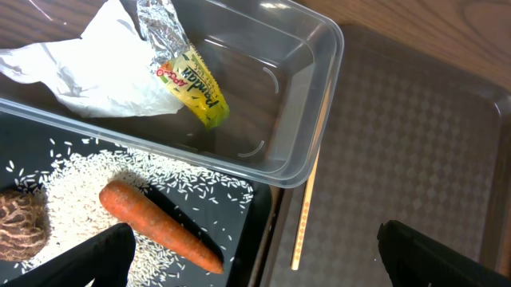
Q: In the camera on the hand, the white napkin @ (91, 68) is how much up or down from the gripper center line?
A: The tool-frame vertical offset from the gripper line to the white napkin @ (91, 68) comes out to 0.032 m up.
Q: Whether the black tray @ (25, 135) is to the gripper's right. (Y/N)
A: N
Q: How far are the fingers' ends from the orange carrot @ (130, 206)?
A: The gap between the jaw tips and the orange carrot @ (130, 206) is about 0.166 m.
